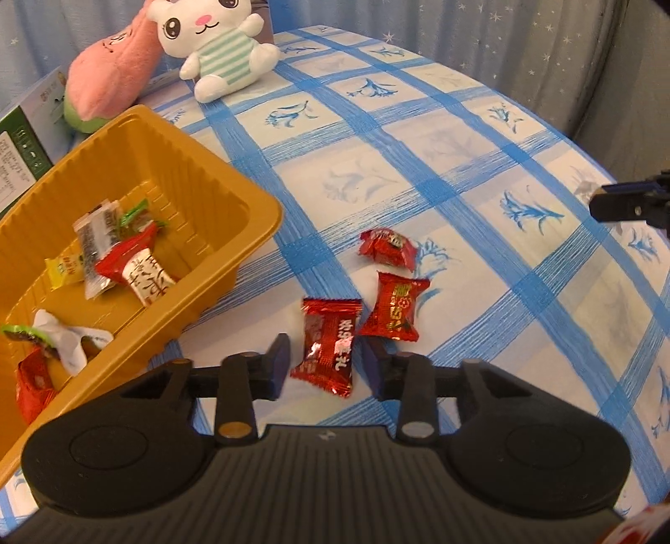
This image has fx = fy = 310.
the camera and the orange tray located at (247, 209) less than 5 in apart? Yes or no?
no
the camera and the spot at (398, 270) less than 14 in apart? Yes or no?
yes
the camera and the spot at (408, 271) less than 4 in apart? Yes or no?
no
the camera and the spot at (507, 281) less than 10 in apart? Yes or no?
yes
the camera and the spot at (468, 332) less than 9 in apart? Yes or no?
yes
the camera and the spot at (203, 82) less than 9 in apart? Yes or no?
no
